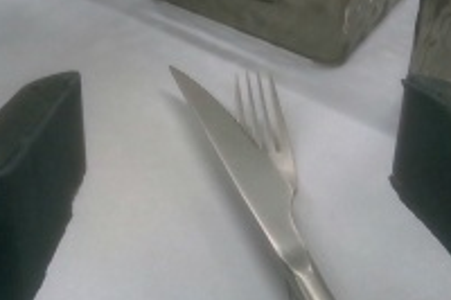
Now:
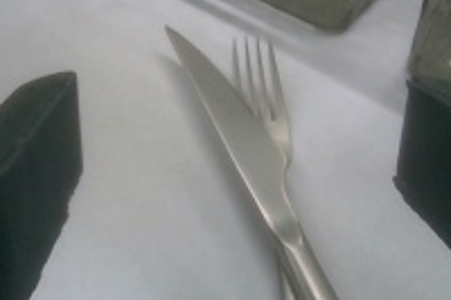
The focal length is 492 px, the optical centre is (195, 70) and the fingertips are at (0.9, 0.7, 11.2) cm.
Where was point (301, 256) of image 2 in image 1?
[311, 282]
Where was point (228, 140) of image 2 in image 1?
[235, 173]
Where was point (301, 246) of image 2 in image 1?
[310, 273]
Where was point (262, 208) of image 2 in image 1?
[270, 236]
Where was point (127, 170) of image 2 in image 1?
[136, 205]
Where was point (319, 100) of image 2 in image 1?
[321, 130]
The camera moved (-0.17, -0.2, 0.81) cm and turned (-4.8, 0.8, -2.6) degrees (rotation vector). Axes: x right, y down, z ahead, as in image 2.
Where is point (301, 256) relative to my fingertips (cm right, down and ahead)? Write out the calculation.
Same point in image 1: (311, 282)
Lens distortion: small, but the shift is too small to rely on once the turn is undone
Estimated depth ~ 17.2 cm
Right of the camera = (x - centre x) * depth / focal length = (301 - 195) * 17.2 / 492 = 3.7 cm
Down from the camera = (y - centre y) * depth / focal length = (256 - 70) * 17.2 / 492 = 6.5 cm
Offset = (right, down, depth) - fingertips = (3.7, 6.5, 17.2) - (0.9, 0.7, 11.2) = (2.8, 5.8, 6.0) cm
Between the fingers? no
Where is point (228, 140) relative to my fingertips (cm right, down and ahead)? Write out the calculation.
Same point in image 1: (235, 173)
Lens distortion: small
With the camera's turn undone = (235, 173) rotated by (4.8, -0.8, 2.6) degrees = (224, 132)
Shift in y = 132 - 140 = -8 px, too small to triangulate
Estimated depth ~ 20.7 cm
Right of the camera = (x - centre x) * depth / focal length = (228 - 195) * 20.7 / 492 = 1.4 cm
Down from the camera = (y - centre y) * depth / focal length = (140 - 70) * 20.7 / 492 = 2.9 cm
Offset = (right, down, depth) - fingertips = (1.4, 2.9, 20.7) - (0.9, 0.7, 11.2) = (0.5, 2.2, 9.5) cm
Between the fingers? no
